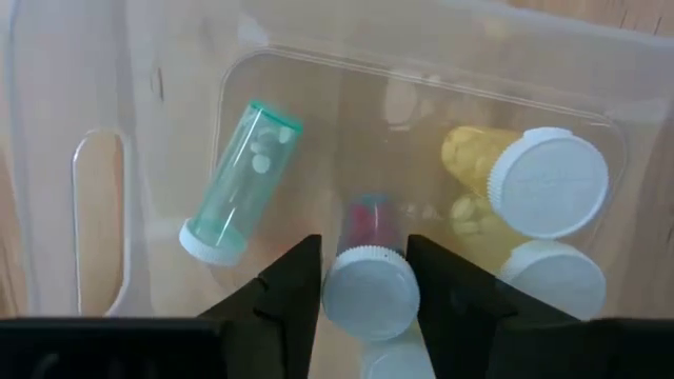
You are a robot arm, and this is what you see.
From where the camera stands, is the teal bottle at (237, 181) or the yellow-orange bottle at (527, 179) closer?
the yellow-orange bottle
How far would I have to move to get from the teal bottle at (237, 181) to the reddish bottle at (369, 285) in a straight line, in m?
about 0.073 m
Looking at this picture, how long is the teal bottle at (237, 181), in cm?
about 6.3 cm
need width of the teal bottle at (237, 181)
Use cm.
about 2.5 cm
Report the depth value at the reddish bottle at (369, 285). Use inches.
about 3.5 in
